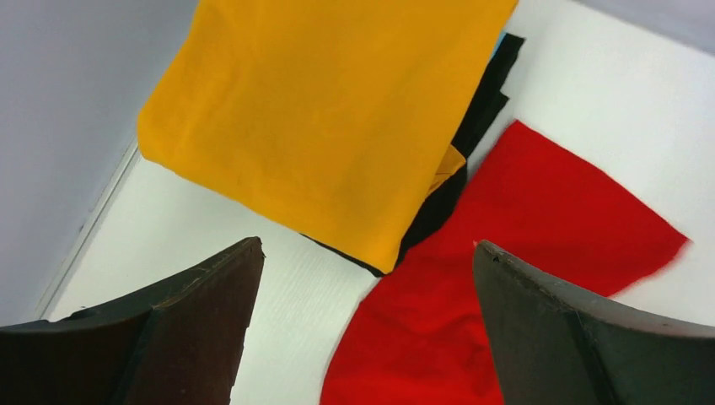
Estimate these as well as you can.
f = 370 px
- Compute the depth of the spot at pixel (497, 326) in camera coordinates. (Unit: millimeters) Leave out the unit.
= 121
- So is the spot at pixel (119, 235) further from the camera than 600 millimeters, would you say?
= No.
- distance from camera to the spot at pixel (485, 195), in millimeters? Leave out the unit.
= 319
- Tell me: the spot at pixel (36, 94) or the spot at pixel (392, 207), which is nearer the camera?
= spot at pixel (392, 207)
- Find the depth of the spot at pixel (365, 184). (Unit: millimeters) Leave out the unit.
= 248
